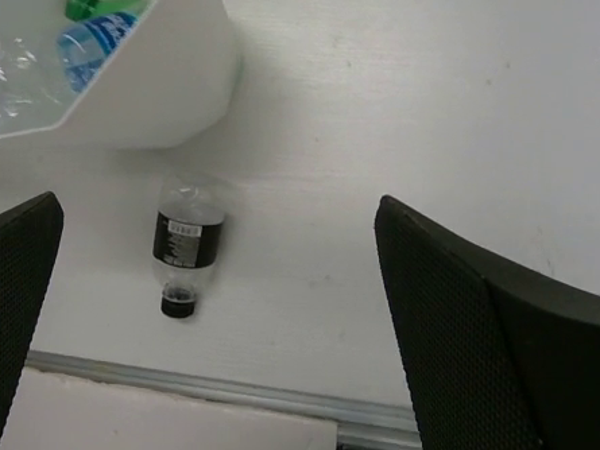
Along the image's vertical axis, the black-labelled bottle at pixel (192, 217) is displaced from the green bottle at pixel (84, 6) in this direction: down.
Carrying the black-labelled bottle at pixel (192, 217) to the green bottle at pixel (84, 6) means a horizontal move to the left in the frame.
